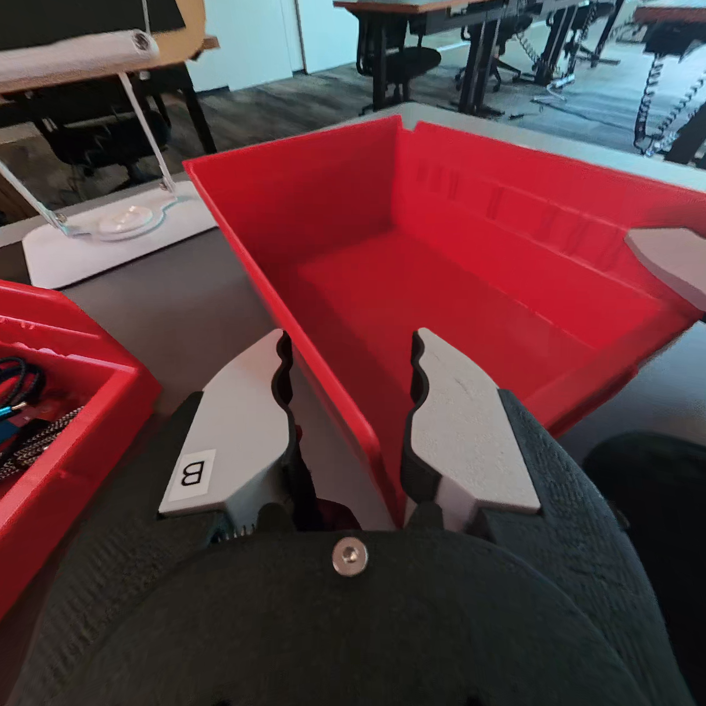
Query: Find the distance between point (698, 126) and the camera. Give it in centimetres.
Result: 106.7 cm.
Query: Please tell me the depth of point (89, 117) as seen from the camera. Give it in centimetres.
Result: 116.3 cm.
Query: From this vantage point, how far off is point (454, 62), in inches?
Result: 148.7 in.
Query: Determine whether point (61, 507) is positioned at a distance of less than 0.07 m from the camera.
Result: No.
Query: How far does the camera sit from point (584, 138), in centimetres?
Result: 223.2 cm.
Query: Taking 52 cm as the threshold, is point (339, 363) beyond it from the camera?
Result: No.
